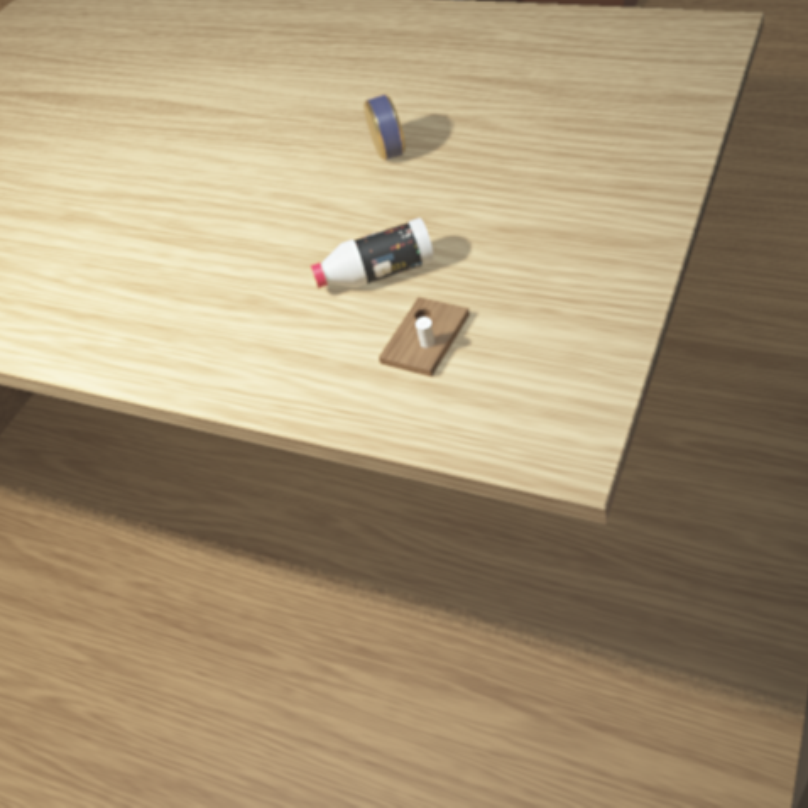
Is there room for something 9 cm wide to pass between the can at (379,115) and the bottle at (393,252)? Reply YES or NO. YES.
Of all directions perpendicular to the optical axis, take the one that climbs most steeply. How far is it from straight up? 48 degrees.
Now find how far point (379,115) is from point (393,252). 25 cm.
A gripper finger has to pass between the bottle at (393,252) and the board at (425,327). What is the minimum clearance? 5 cm.
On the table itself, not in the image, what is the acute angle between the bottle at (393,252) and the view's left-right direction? 16 degrees.
